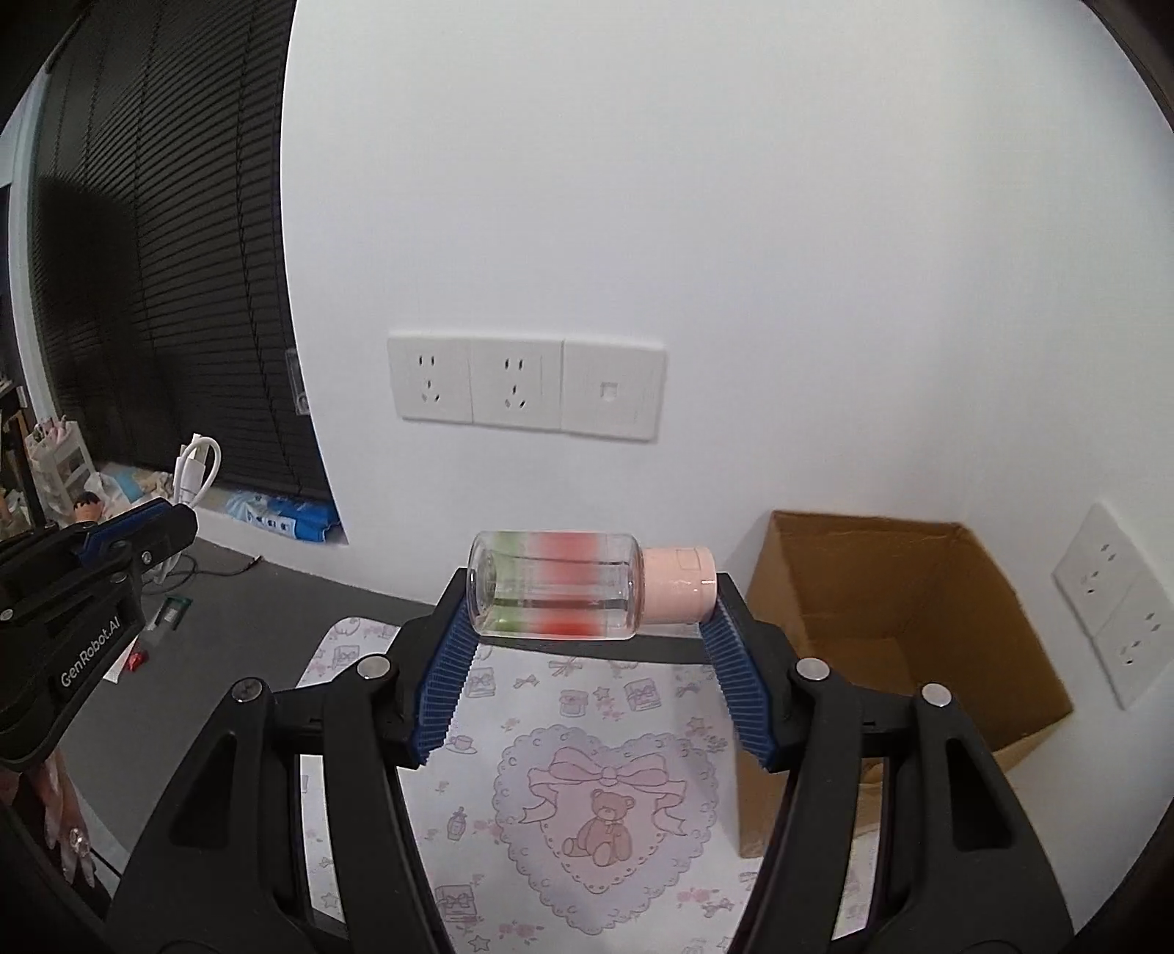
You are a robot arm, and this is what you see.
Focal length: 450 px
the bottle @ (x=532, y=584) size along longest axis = 0.059 meters
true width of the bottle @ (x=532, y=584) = 0.026 meters
